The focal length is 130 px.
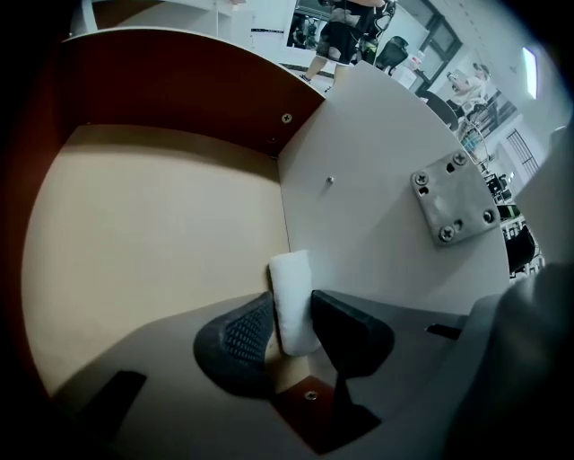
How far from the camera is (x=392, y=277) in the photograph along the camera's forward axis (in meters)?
0.066

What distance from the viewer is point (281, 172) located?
0.172 metres

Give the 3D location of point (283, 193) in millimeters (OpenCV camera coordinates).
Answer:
(-4, -43, 164)

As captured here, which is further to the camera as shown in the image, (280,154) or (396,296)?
(280,154)

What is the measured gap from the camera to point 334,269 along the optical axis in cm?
10.1

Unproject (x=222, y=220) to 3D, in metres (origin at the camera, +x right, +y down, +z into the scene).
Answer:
(-0.061, -0.007, 0.121)

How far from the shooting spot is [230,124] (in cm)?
12.4

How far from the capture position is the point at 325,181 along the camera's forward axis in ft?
0.368

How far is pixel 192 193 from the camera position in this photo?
0.110m

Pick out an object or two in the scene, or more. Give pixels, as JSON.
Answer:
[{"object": "drawer", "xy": [152, 216]}]

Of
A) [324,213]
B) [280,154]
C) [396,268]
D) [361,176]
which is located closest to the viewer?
[396,268]

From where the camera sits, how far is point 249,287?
0.116m

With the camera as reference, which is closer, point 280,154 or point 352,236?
point 352,236

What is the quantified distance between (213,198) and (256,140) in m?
0.094

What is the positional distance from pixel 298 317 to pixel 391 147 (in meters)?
0.145

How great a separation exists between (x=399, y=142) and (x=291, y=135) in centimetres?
12.7

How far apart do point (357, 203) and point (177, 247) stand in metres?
0.142

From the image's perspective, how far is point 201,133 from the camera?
0.407ft
